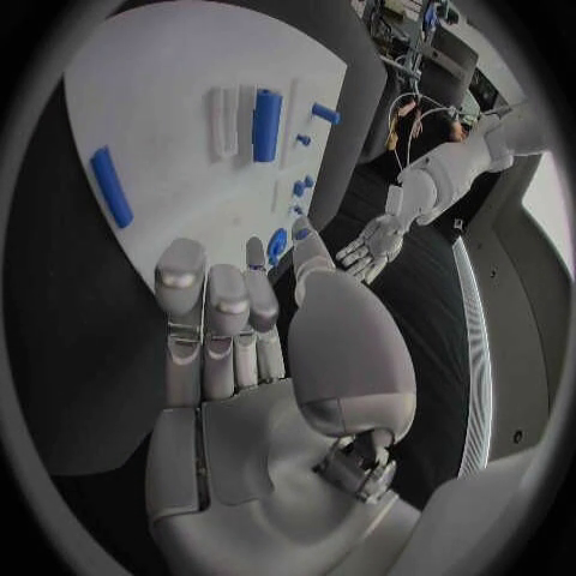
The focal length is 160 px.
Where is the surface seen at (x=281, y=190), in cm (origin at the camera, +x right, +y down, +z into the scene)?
(-0.6, -13.8, 27.2)

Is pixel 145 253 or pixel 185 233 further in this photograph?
pixel 185 233

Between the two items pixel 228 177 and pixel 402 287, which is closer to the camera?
pixel 228 177

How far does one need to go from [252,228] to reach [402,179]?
0.32m

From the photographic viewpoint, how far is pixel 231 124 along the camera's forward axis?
12.7 cm

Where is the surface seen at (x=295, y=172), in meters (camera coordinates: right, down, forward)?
(0.020, -0.170, 0.274)

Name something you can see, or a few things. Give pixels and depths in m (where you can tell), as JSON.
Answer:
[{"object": "blue bar", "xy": [108, 185]}, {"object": "blue cylinder", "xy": [268, 124], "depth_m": 0.130}]

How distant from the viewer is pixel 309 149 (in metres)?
0.27

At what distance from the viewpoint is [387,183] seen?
201.0 centimetres

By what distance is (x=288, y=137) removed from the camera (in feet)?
0.66

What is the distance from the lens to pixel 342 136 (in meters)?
0.36

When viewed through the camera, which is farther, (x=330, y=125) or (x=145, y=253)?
(x=330, y=125)

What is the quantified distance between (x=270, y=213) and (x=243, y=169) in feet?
0.37

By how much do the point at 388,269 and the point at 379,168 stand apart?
1.99 m

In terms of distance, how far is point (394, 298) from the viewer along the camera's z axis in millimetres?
1046

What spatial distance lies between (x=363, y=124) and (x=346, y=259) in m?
0.44

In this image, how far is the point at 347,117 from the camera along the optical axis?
0.31m

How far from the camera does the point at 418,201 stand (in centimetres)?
23.8
